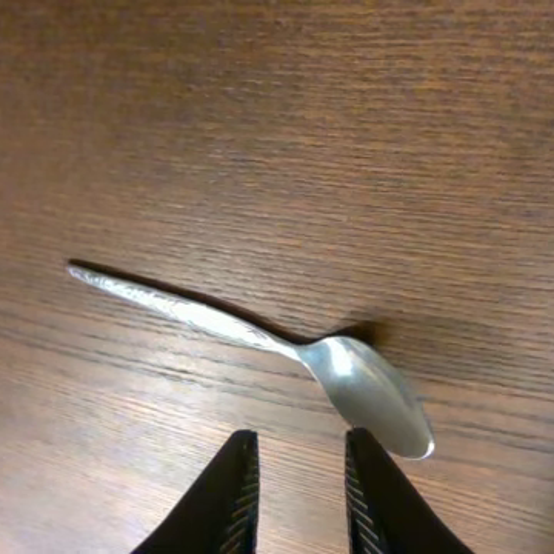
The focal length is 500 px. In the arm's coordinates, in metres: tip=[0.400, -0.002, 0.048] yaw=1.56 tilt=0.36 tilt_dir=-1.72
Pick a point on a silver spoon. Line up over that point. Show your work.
Silver spoon: at (363, 385)
Spot straight below the gripper: (370, 327)
Gap right in the image ≈ 0.000 m
Gap up in the image ≈ -0.016 m
Image right, in the arm's axes = (cos(yaw), sin(yaw)) = (cos(1.56), sin(1.56)) = (0.011, 1.000)
Image up, in the arm's axes = (-sin(yaw), cos(yaw)) = (-1.000, 0.011)
Move = gap right × image right + gap up × image up = 0.000 × (0.011, 1.000) + (-0.016) × (-1.000, 0.011) = (0.016, 0.000) m
Goal = tip + move = (0.400, -0.002) + (0.016, 0.000) = (0.416, -0.002) m
Length of the move = √(0.016² + 0.000²) = 0.016 m
Lined up before the move (within 0.02 m)? 0.016 < 0.02, so yes
